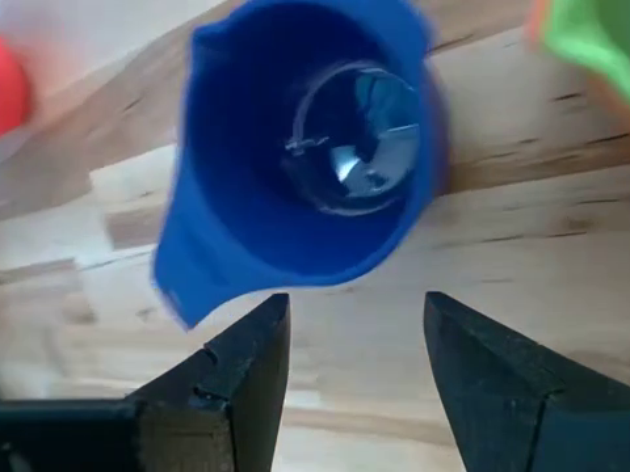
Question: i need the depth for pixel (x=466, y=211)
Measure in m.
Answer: 0.141 meters.

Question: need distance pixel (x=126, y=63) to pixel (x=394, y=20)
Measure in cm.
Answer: 15.2 centimeters.

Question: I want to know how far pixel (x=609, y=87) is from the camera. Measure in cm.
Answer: 7.0 centimeters.

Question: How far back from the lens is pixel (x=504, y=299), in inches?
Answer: 5.6 inches.

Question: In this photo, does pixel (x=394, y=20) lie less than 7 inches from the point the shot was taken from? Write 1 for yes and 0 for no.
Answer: 1

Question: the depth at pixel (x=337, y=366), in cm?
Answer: 18.4 centimeters.

